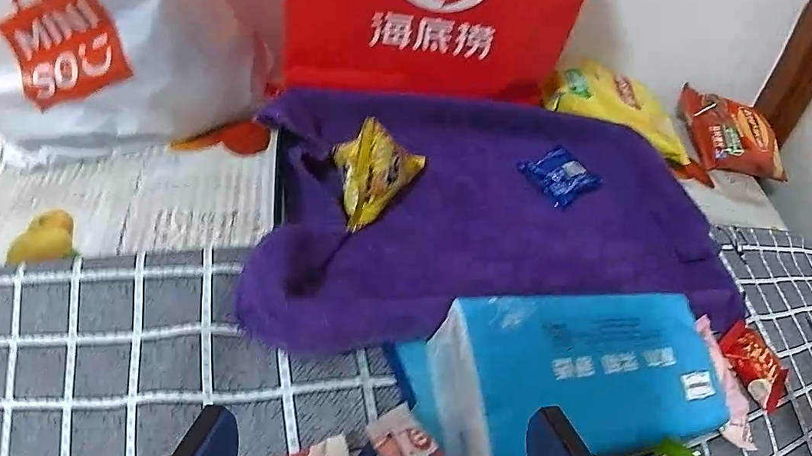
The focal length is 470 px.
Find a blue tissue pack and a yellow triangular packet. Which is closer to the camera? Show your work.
Blue tissue pack: pixel (567, 370), depth ~ 20.2 cm
Yellow triangular packet: pixel (371, 171), depth ~ 28.7 cm
Compare the depths: 20.2 < 28.7
Answer: blue tissue pack
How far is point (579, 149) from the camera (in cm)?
39.3
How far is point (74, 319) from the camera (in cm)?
23.4
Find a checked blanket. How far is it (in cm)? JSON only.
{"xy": [83, 355], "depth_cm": 22.6}
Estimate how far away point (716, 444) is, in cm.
24.9
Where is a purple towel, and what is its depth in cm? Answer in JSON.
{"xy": [467, 216], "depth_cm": 33.0}
